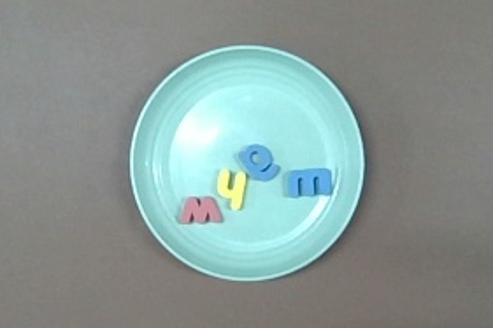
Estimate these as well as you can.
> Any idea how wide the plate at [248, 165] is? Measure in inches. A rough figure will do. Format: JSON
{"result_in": 8}
